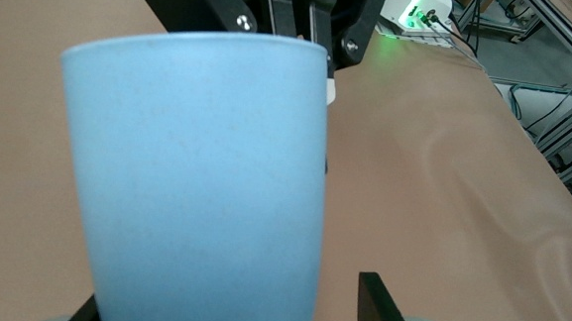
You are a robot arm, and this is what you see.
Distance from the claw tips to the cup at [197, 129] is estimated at 3.8 inches.
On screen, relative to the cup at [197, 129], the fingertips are lower.
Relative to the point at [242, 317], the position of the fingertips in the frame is higher.
